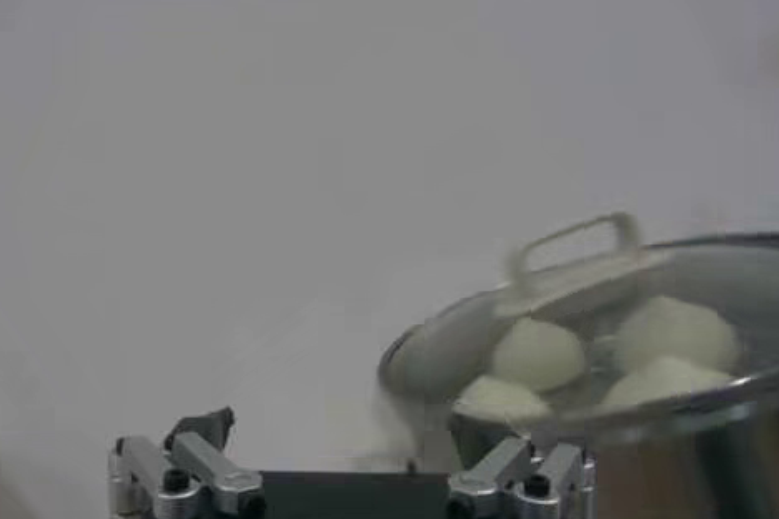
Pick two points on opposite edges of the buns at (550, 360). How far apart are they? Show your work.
Physical span ~ 6.4 cm
Edges: (501, 341), (581, 372)
Span in the image = sqrt((581 - 501)**2 + (372 - 341)**2) = 86 px
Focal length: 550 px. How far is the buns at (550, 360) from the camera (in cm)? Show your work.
Depth = focal length * physical span / span in the image = 550 * 6.4 / 86 = 40.9 cm
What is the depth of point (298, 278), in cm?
67.6
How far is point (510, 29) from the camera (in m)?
0.637
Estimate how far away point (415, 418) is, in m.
0.330
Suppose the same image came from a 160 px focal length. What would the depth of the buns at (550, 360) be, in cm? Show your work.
Depth = focal length * physical span / span in the image = 160 * 6.4 / 86 = 11.9 cm
